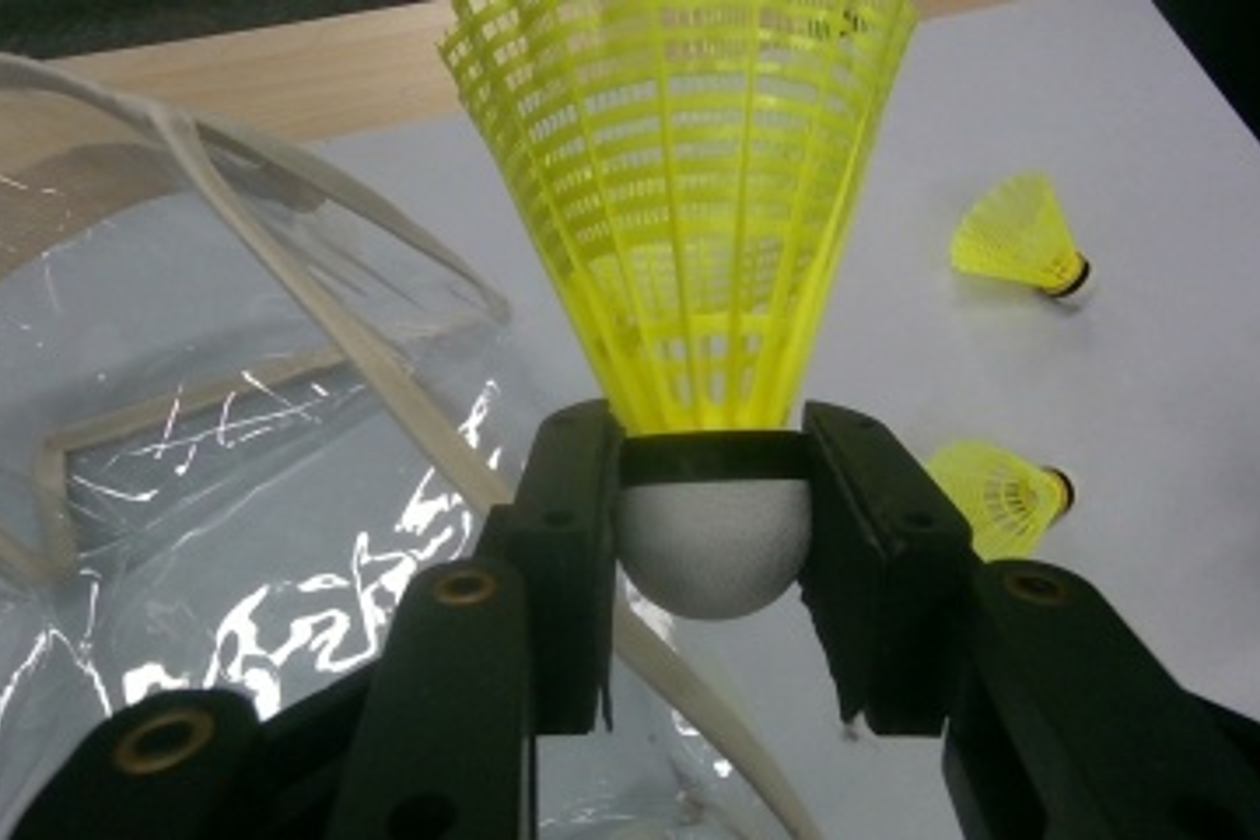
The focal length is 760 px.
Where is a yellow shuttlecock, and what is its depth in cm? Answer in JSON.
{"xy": [1013, 236], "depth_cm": 42.0}
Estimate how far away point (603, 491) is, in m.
0.09
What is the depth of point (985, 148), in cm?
48.4
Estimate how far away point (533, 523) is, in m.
0.08
